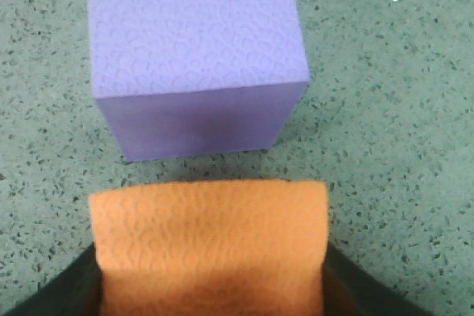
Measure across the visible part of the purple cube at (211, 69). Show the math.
Actual size ~ 5.9 cm
Opposite edges: (91, 75), (308, 65)
Size in the image = sqrt((308 - 91)**2 + (75 - 65)**2) = 217 px
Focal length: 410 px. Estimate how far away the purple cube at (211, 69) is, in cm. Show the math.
Distance from the camera = focal length * actual size / size in the image = 410 * 5.9 / 217 = 11.1 cm
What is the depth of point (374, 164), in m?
0.168
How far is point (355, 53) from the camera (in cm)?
18.3
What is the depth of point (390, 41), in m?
0.185
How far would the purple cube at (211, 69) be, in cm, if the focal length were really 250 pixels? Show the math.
Distance from the camera = focal length * actual size / size in the image = 250 * 5.9 / 217 = 6.8 cm
